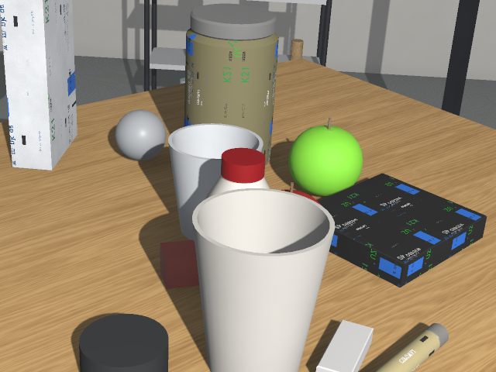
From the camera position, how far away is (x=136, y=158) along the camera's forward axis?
2.577ft

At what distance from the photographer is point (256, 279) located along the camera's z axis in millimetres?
454

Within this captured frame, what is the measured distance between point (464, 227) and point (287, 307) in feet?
0.820

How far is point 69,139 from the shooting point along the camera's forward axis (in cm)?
81.8

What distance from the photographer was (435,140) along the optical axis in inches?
34.97

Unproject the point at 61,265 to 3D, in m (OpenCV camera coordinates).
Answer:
(-0.141, 0.060, 0.620)

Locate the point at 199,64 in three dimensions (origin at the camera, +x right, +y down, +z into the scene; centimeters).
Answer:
(-4.3, -10.8, 73.4)

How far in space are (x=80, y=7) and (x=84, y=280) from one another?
258.3cm

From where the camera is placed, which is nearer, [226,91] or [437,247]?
[437,247]

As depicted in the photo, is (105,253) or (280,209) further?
(105,253)

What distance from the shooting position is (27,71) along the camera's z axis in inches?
28.61

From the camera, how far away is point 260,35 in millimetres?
724

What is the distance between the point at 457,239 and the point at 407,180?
0.466ft

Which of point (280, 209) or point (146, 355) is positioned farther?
point (280, 209)

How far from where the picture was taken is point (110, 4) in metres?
3.022

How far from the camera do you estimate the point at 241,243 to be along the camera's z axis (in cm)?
52.7

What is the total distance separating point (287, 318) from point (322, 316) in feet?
0.359
